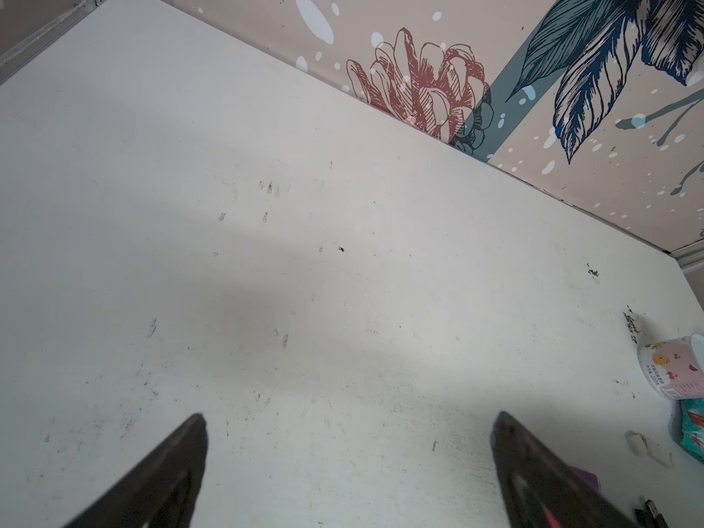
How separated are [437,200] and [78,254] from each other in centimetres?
39.0

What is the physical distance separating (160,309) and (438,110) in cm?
48.3

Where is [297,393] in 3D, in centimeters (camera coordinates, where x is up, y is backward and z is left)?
(-9.6, -23.8, 4.4)

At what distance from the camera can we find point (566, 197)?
2.032 ft

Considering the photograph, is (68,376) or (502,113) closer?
(68,376)

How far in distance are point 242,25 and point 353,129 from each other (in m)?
0.218

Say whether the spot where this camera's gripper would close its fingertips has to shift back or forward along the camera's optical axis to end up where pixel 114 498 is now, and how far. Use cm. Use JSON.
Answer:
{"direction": "back", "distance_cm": 3.3}

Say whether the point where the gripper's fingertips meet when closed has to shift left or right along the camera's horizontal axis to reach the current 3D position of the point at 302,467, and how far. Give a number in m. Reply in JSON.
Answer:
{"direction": "left", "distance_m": 0.035}

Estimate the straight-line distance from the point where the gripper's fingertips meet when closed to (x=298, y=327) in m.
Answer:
0.172

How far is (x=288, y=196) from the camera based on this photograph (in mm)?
319

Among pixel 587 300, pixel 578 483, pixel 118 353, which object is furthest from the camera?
pixel 587 300

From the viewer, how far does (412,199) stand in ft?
1.315

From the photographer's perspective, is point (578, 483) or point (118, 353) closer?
point (578, 483)

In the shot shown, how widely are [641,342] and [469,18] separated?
1.720 feet

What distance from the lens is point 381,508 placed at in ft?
0.749

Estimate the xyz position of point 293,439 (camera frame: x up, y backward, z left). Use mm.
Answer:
(-123, -224, 44)

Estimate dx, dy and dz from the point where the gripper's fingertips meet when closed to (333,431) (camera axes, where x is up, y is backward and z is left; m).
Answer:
(-0.076, -0.141, 0.014)

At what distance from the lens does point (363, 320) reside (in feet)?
0.954

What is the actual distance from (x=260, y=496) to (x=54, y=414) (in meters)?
0.135

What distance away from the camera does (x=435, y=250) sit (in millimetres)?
375

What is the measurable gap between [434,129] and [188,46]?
386mm

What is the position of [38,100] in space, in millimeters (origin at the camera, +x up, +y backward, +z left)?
(135, -254, 276)

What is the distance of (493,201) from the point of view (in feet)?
1.574

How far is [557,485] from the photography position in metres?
0.068

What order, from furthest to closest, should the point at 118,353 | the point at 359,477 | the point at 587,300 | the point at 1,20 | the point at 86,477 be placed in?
the point at 587,300 → the point at 1,20 → the point at 359,477 → the point at 118,353 → the point at 86,477

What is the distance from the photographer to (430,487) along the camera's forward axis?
25.0 centimetres

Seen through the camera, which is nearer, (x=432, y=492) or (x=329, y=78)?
(x=432, y=492)
